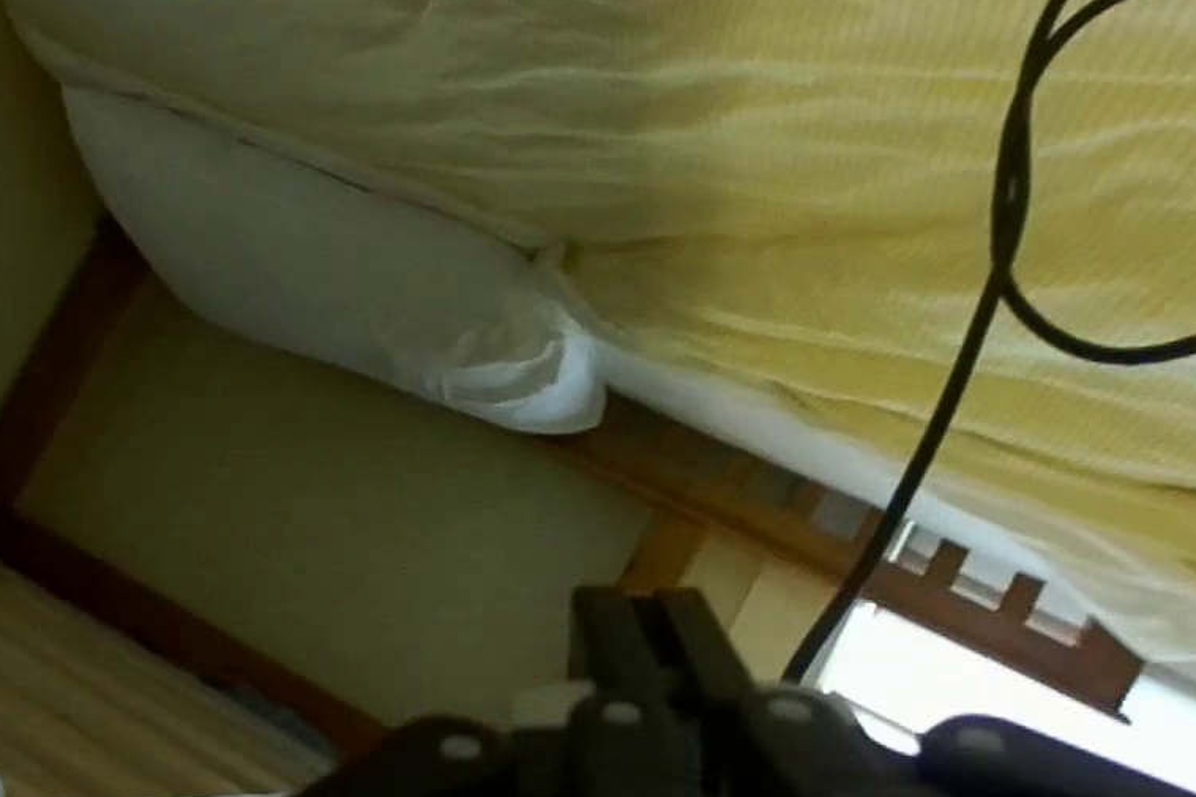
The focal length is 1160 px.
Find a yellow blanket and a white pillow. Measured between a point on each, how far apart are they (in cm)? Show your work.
Yellow blanket: at (709, 106), depth ≈ 78.5 cm
White pillow: at (316, 264), depth ≈ 127.9 cm
Gap in the image plane ≈ 31.9 cm
Depth gap = 127.9 - 78.5 = 49.4 cm
Straight-line distance = √(gap in the image plane² + depth gap²) = √(31.9² + 49.4²) = 58.8 cm
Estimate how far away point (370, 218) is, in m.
1.230
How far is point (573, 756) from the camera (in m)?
0.121
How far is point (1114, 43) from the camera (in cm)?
54.6
